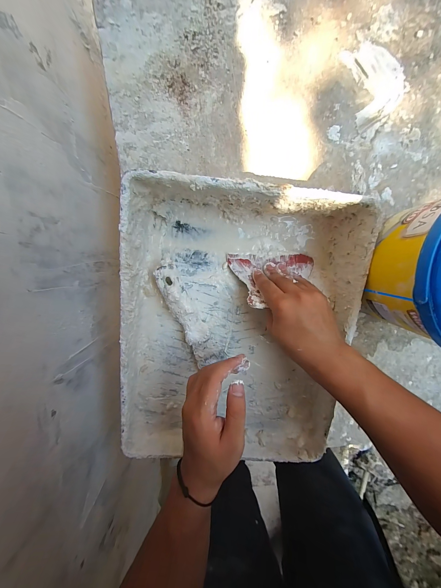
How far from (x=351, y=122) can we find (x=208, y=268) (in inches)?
10.90

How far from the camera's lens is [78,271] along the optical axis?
0.324m

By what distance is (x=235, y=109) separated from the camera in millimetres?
299

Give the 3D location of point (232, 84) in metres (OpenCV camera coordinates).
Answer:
(0.016, -0.273, 0.295)

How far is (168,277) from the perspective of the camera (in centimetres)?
27.0

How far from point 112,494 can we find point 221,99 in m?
0.639

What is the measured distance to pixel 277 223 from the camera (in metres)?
0.314

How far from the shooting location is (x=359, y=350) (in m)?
0.358

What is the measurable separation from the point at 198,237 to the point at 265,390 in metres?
0.241

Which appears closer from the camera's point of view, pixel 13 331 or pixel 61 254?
pixel 13 331

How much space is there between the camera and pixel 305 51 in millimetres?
293

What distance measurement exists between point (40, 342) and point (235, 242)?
0.264 m

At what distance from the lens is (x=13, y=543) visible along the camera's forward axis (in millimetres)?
215

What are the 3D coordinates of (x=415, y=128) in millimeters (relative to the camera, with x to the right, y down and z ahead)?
(267, -227, 310)

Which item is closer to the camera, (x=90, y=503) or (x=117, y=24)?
(x=117, y=24)

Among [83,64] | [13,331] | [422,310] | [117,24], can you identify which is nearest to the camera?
[422,310]

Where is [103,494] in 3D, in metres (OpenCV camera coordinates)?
(-0.188, 0.325, 0.366)

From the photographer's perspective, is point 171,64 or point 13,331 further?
point 171,64

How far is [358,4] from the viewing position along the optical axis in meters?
0.287

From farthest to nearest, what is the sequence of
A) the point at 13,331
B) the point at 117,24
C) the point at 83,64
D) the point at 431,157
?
the point at 83,64
the point at 431,157
the point at 117,24
the point at 13,331

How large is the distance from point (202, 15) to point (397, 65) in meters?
0.260

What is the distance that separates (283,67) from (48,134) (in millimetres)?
312

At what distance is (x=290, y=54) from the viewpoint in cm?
29.3
